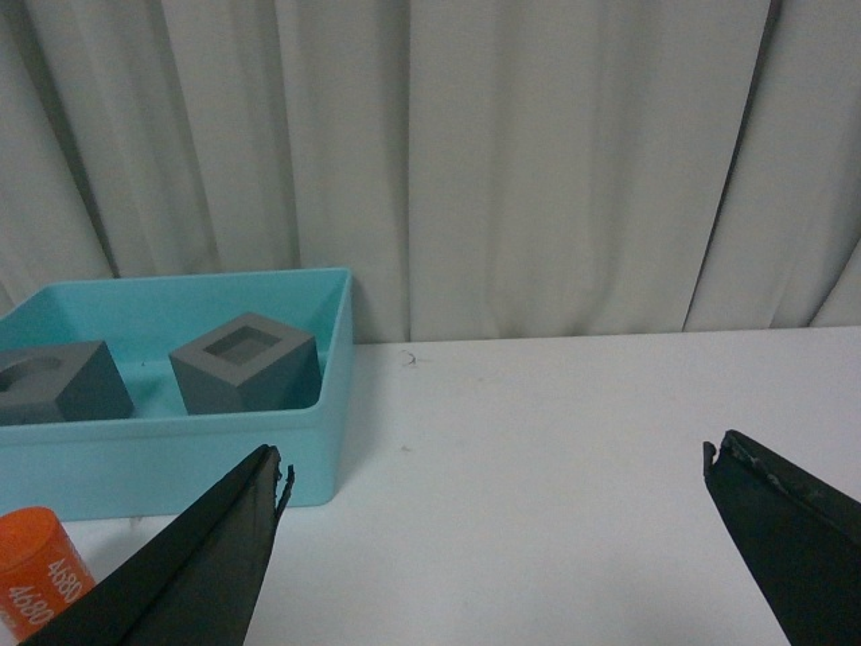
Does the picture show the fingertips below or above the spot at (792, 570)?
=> In the picture, the fingertips are above the spot at (792, 570).
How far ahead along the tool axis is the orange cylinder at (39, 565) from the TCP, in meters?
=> 0.118 meters ahead.
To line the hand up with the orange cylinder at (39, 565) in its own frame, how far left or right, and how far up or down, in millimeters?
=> Move 231 millimeters to the left and 198 millimeters down.
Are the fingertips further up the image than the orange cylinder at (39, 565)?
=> Yes.
